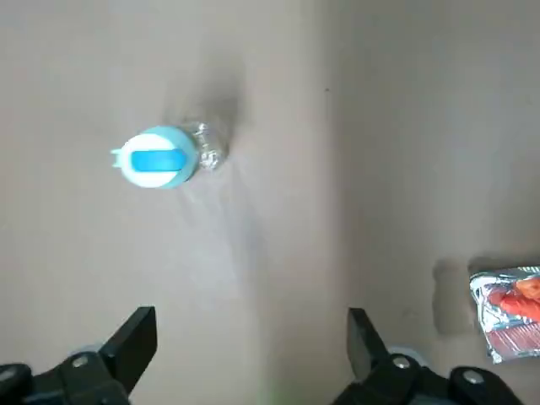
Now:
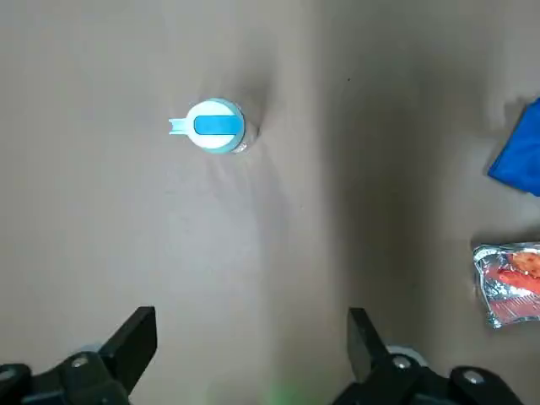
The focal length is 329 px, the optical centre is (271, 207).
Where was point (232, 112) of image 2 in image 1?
[174, 145]
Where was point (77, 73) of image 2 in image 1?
[27, 91]
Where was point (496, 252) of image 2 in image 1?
[495, 281]
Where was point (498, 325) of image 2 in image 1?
[498, 359]
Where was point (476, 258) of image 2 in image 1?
[472, 287]
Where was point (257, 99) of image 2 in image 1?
[224, 114]
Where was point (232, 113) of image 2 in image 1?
[174, 146]
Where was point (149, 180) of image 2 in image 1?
[113, 204]
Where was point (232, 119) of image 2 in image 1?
[174, 154]
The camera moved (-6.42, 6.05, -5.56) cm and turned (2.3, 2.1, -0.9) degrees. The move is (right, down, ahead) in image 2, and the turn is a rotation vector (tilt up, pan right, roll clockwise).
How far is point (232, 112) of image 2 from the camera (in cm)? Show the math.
Match in image 1: (174, 145)
Lens distortion: small
With the camera's turn undone = (174, 145) rotated by (-2.3, -2.1, 0.9) degrees = (162, 156)
Disparity in x = 162 − 232 = -70 px
Pixels from centre = 162 − 271 = -109 px
Depth = (focal length × move right − pixels from centre × move ahead) ÷ disparity = (329 × (-6.42) − (-109) × (-5.56)) ÷ (-70) = (-2112.18 − 606.04) ÷ (-70) = -2718.22 ÷ (-70) = 38.8 cm
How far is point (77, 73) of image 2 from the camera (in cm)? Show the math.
Match in image 1: (27, 91)
Lens distortion: small
With the camera's turn undone = (27, 91) rotated by (-2.3, -2.1, 0.9) degrees = (13, 99)
Disparity in x = 13 − 77 = -64 px
Pixels from centre = 13 − 271 = -258 px
Depth = (focal length × move right − pixels from centre × move ahead) ÷ disparity = (329 × (-6.42) − (-258) × (-5.56)) ÷ (-64) = (-2112.18 − 1434.48) ÷ (-64) = -3546.66 ÷ (-64) = 55.4 cm
